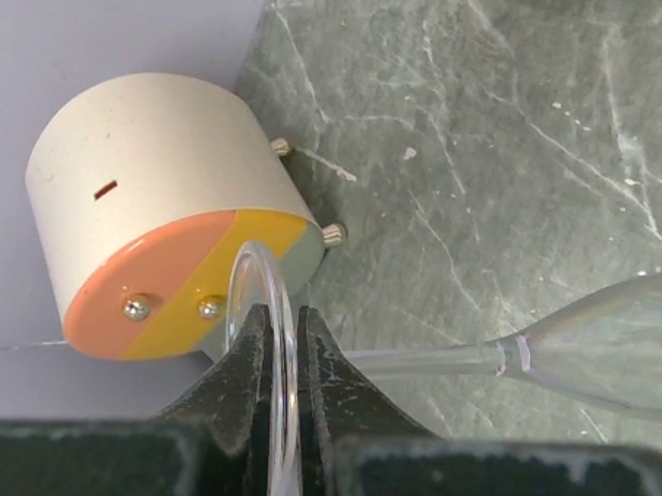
point column 252, row 100 camera depth: 68.5 centimeters
point column 16, row 312 z-depth: 62.4 centimeters
depth order point column 397, row 338 vs point column 119, row 394 - farther: point column 119, row 394
